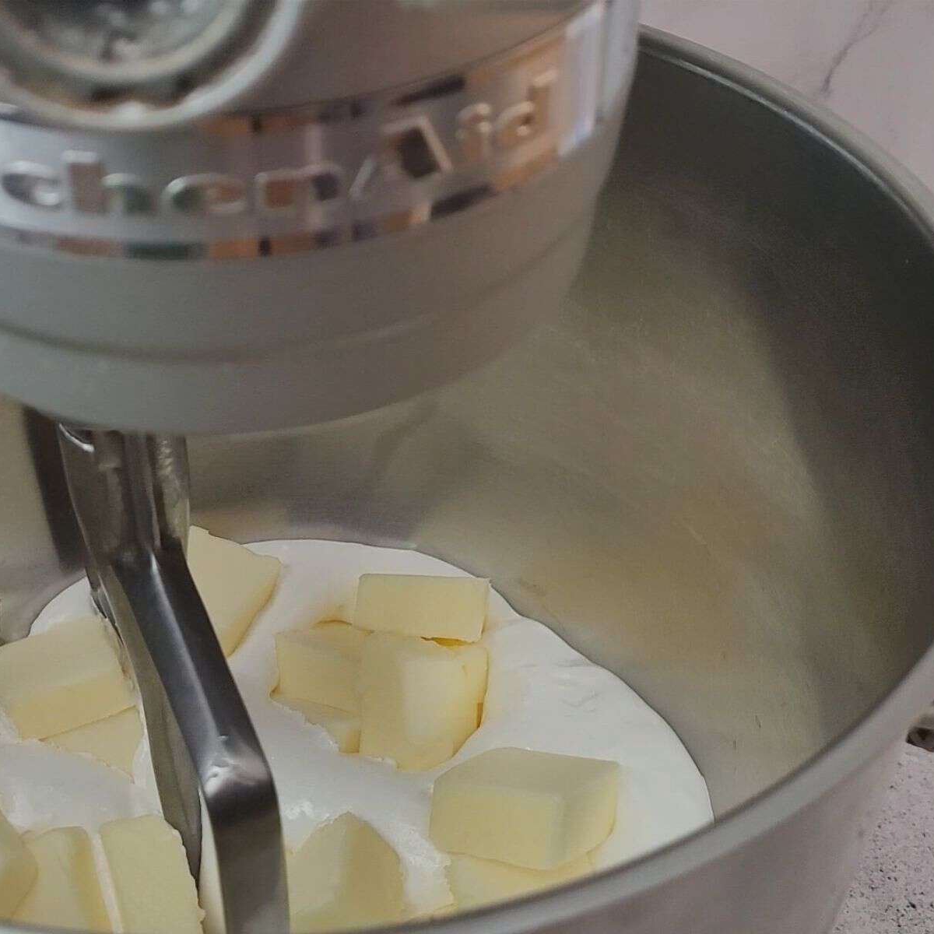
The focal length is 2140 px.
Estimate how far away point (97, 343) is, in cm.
25.7
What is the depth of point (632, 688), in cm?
43.0
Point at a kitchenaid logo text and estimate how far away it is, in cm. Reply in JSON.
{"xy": [212, 193], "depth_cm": 24.5}
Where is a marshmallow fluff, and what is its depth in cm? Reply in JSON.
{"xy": [334, 779], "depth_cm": 41.6}
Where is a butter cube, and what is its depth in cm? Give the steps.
Position in the image: (525, 807)
Opposite edges: (430, 816), (615, 802)
Span in pixels = √((615 − 430)² + (816 − 802)²) = 186 px
True span ≈ 3.4 cm
Depth = focal length × true span / span in pixels = 2140 × 3.4 / 186 = 39.1 cm
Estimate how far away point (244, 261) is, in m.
0.248
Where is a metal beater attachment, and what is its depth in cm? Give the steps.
Position in the image: (177, 668)
Opposite edges: (100, 430), (266, 933)
Span in pixels = √((266 − 100)² + (933 − 430)²) = 530 px
True span ≈ 8.3 cm
Depth = focal length × true span / span in pixels = 2140 × 8.3 / 530 = 33.5 cm
